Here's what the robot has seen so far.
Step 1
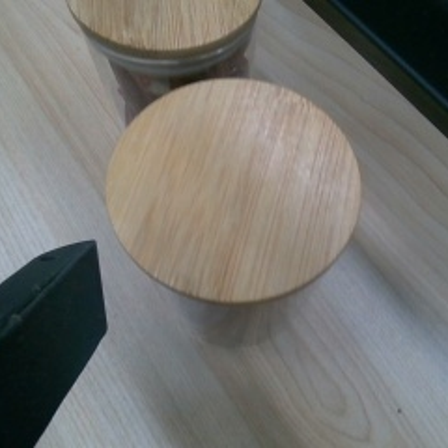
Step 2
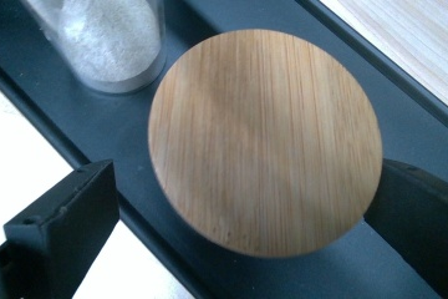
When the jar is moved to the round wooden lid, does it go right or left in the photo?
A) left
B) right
B) right
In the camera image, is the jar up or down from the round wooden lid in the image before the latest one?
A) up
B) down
A) up
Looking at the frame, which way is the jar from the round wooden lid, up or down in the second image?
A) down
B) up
B) up
